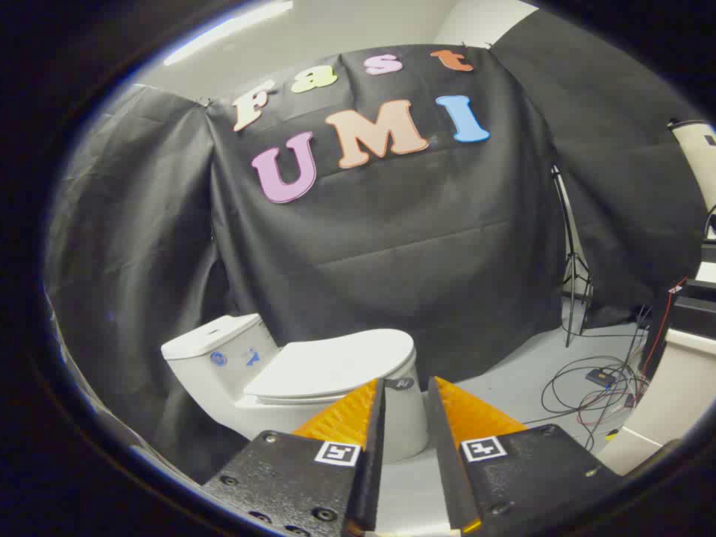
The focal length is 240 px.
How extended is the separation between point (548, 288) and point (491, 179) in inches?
26.94

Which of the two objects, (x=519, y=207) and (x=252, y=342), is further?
(x=519, y=207)

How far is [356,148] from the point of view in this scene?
31.59 inches

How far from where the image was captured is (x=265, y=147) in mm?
869

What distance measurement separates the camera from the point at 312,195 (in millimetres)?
868

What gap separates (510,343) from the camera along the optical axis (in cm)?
87.4

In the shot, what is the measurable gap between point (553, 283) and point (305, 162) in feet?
4.254

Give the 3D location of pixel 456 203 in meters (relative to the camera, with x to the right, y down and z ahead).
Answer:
(0.347, -0.278, 0.795)

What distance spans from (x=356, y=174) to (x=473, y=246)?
53.2cm

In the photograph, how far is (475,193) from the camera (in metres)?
0.774

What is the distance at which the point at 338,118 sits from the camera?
790 millimetres

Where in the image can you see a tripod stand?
(572, 268)

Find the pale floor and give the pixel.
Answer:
(522,380)

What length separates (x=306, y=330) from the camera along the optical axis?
93.9cm

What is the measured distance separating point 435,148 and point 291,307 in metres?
0.902

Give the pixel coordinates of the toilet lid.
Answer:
(331, 365)

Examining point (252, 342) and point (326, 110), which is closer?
point (252, 342)

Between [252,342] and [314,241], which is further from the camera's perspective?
[314,241]

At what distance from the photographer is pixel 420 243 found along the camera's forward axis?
833 millimetres

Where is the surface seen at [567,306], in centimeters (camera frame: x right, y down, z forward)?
(114.6, 24.8, 94.4)

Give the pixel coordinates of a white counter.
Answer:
(678, 380)
